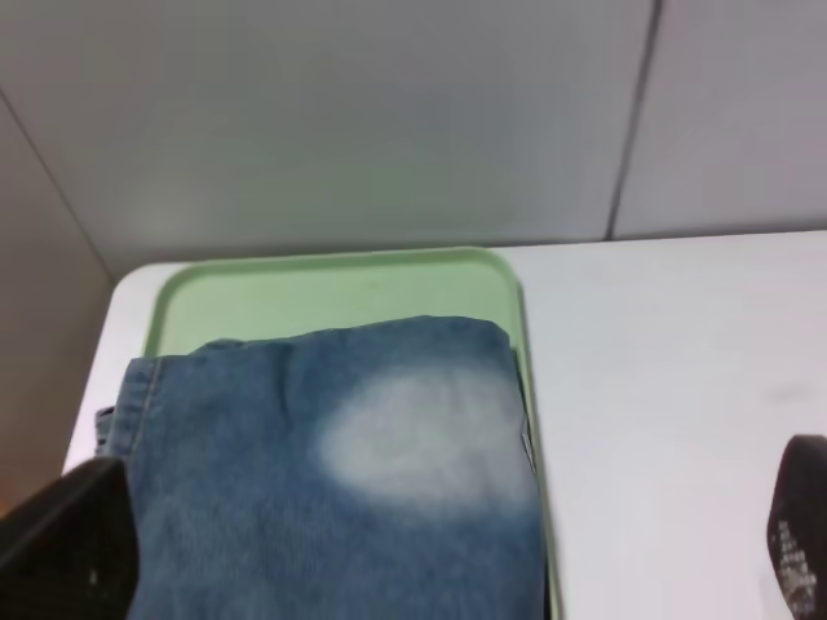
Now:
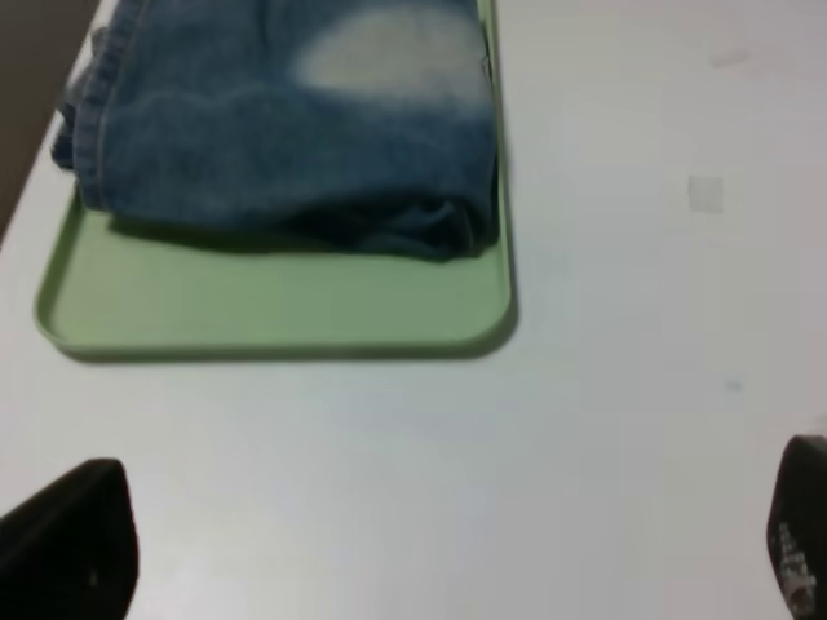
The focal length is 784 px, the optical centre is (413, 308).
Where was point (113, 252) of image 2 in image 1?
out of view
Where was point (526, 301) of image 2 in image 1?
out of view
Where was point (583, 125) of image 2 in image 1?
[637, 487]
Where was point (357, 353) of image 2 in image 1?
out of view
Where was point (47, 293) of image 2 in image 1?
out of view
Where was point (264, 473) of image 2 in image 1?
out of view
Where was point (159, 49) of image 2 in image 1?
[171, 439]
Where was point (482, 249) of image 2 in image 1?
out of view
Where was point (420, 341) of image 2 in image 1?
out of view
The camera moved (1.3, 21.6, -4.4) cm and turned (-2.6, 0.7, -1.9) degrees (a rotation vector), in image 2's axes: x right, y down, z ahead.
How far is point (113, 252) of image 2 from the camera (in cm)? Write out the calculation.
In image 1: out of view, so can't triangulate
Estimated depth ≈ 48.7 cm
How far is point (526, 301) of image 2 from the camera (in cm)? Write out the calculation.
In image 1: out of view, so can't triangulate
Estimated depth ≈ 45.5 cm
